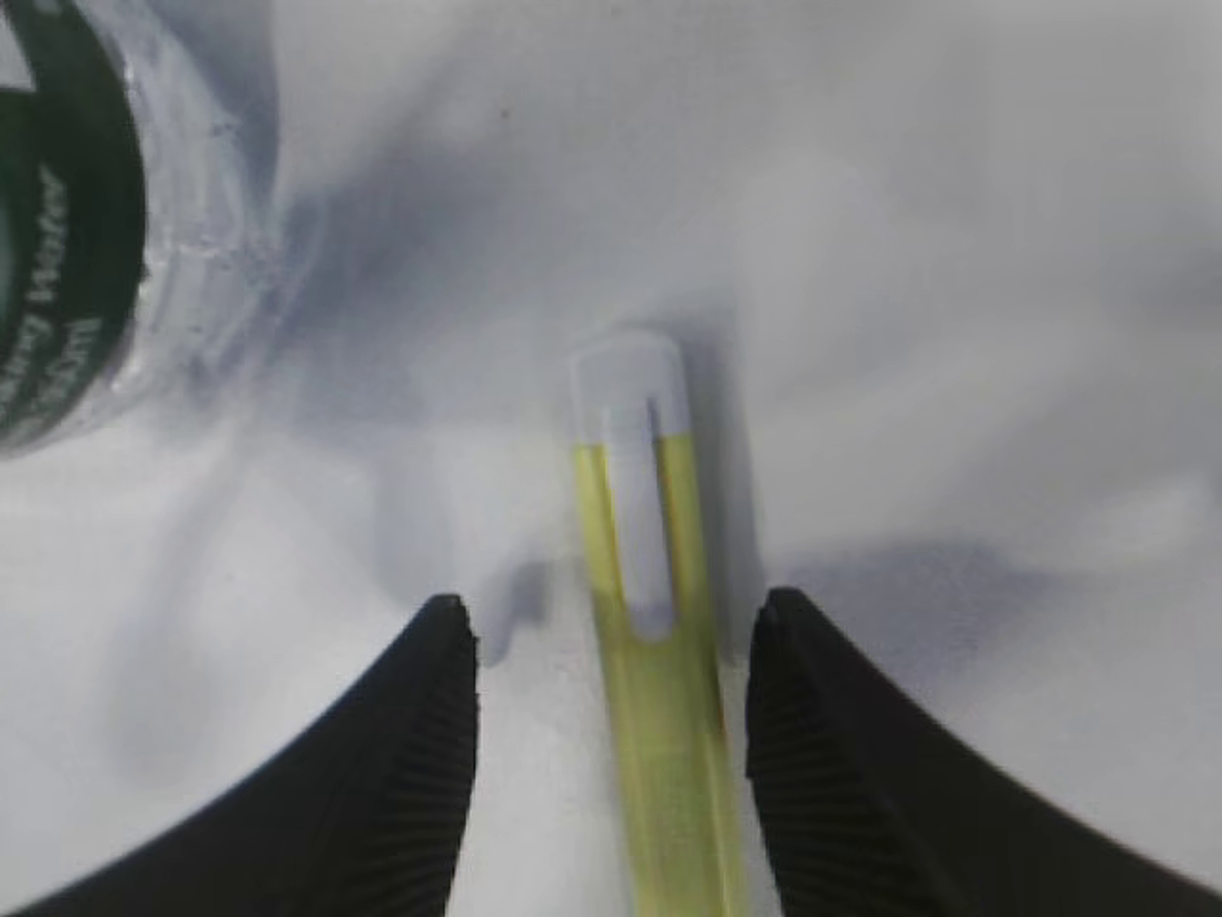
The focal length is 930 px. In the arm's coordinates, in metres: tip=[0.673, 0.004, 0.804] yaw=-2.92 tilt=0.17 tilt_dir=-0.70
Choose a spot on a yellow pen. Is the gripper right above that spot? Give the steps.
Yellow pen: pixel (650, 652)
Spot straight below the gripper: (605, 619)
Gap right in the image: about 0.007 m
Gap up in the image: about -0.003 m
Image right, in the arm's axes = (cos(yaw), sin(yaw)) = (cos(-2.92), sin(-2.92)) = (-0.976, -0.220)
Image up, in the arm's axes = (-sin(yaw), cos(yaw)) = (0.220, -0.976)
Move = gap right * image right + gap up * image up = 0.007 * (-0.976, -0.220) + (-0.003) * (0.220, -0.976) = (-0.007, 0.001) m
Goal = tip + move = (0.673, 0.004) + (-0.007, 0.001) = (0.666, 0.005) m
Distance to move = sqrt((-0.007)^2 + 0.001^2) = 0.007 m
Lined up (within 0.02 m)? 0.007 < 0.02, so yes
